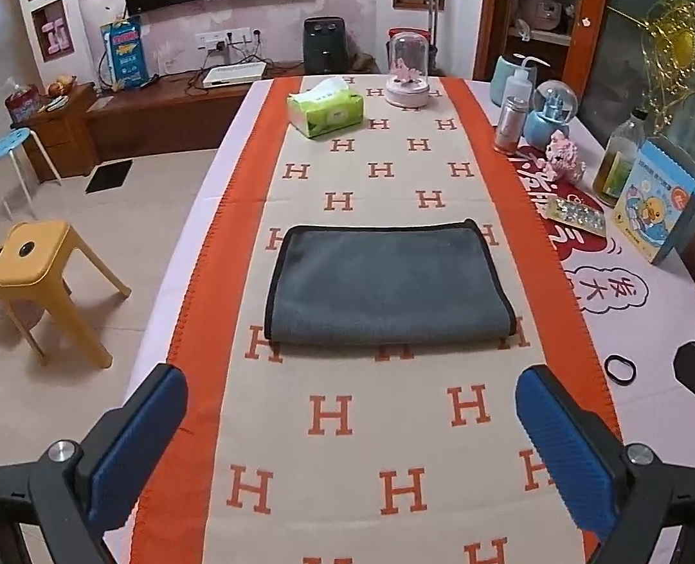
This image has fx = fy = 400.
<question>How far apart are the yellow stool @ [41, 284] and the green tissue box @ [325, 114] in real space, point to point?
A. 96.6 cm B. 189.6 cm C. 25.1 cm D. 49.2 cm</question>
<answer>A</answer>
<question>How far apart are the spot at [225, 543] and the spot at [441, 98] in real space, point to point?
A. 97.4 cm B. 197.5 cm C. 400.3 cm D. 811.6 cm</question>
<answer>A</answer>
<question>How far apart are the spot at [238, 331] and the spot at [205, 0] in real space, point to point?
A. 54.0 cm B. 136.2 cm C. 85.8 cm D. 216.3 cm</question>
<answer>D</answer>
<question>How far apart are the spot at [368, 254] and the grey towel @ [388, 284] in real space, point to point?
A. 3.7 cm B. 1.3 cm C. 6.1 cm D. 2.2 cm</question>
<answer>C</answer>
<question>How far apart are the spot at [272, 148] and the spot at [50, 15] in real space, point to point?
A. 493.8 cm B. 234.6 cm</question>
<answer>B</answer>
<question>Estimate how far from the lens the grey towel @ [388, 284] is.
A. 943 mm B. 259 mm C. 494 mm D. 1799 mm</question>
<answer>C</answer>
